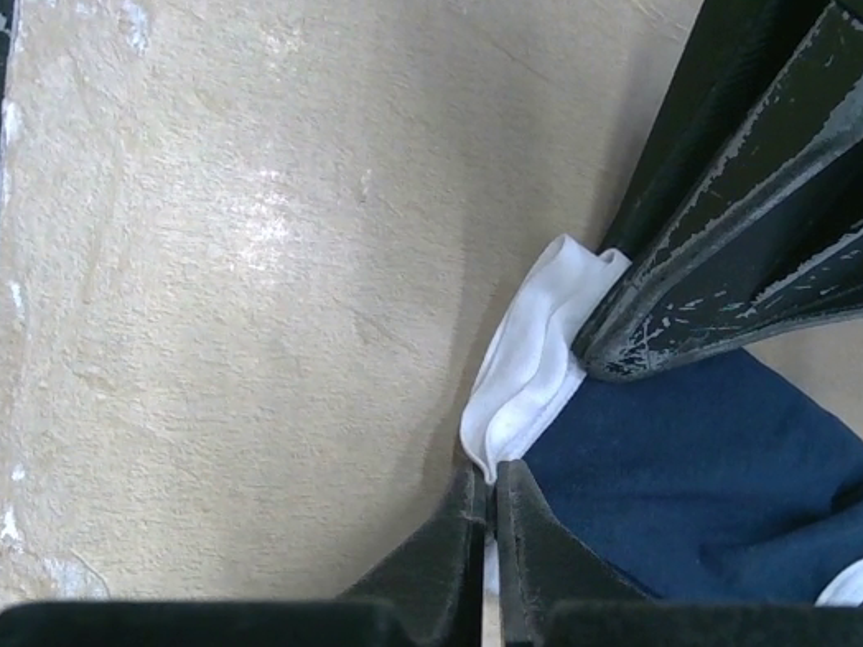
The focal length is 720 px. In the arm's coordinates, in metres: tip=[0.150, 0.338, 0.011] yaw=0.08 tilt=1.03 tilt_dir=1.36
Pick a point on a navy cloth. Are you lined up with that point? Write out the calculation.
Navy cloth: pixel (710, 481)
Spot straight below the gripper: (473, 473)
Error right in the picture: about 0.059 m
Error up in the picture: about -0.003 m
Picture right, in the arm's axes = (cos(yaw), sin(yaw)) = (cos(0.08), sin(0.08)) = (0.997, 0.080)
Picture up, in the arm's axes = (-sin(yaw), cos(yaw)) = (-0.080, 0.997)
Move = error right * picture right + error up * picture up = 0.059 * (0.997, 0.080) + (-0.003) * (-0.080, 0.997) = (0.059, 0.002) m
New position = tip + move = (0.150, 0.338) + (0.059, 0.002) = (0.209, 0.340) m
Distance to move = sqrt(0.059^2 + 0.002^2) = 0.059 m
Lined up (within 0.02 m)? 0.059 >= 0.02, so no
